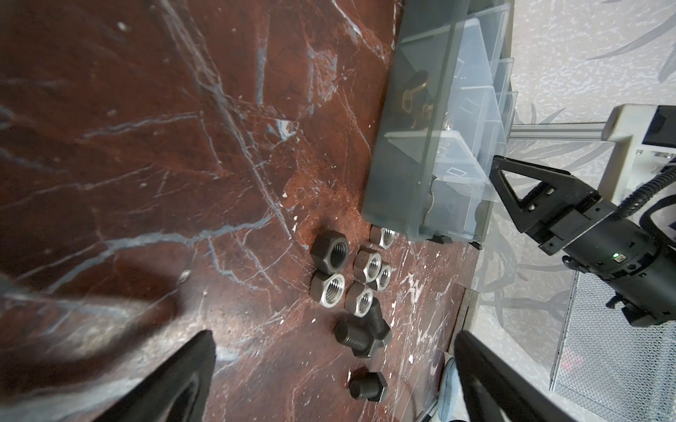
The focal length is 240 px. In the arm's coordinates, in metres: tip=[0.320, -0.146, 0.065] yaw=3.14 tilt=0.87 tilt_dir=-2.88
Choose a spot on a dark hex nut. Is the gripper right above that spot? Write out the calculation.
Dark hex nut: at (329, 251)
Going straight down, the gripper lands at: (256, 291)
Error right in the image ≈ 0.043 m
Error up in the image ≈ 0.012 m
Image right, in the arm's axes = (cos(yaw), sin(yaw)) = (cos(3.14), sin(3.14)) = (-1.000, 0.002)
Image up, in the arm's axes = (-sin(yaw), cos(yaw)) = (-0.002, -1.000)
Move = error right × image right + error up × image up = 0.043 × (-1.000, 0.002) + 0.012 × (-0.002, -1.000) = (-0.043, -0.012) m
Goal = tip + move = (0.320, -0.146) + (-0.043, -0.012) = (0.277, -0.158) m
Length of the move = √((-0.043)² + (-0.012)²) = 0.045 m
Lined up (within 0.02 m)? 0.045 ≥ 0.02, so no
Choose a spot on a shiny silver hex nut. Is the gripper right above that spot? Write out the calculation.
Shiny silver hex nut: at (369, 260)
Going straight down, the gripper lands at: (256, 291)
Error right in the image ≈ 0.093 m
Error up in the image ≈ -0.013 m (measured in the arm's xy plane; from this camera angle, the point appears above the landing spot)
Image right, in the arm's axes = (cos(yaw), sin(yaw)) = (cos(3.14), sin(3.14)) = (-1.000, 0.002)
Image up, in the arm's axes = (-sin(yaw), cos(yaw)) = (-0.002, -1.000)
Move = error right × image right + error up × image up = 0.093 × (-1.000, 0.002) + (-0.013) × (-0.002, -1.000) = (-0.093, 0.013) m
Goal = tip + move = (0.320, -0.146) + (-0.093, 0.013) = (0.227, -0.133) m
Length of the move = √((-0.093)² + 0.013²) = 0.094 m
Lined up (within 0.02 m)? 0.094 ≥ 0.02, so no
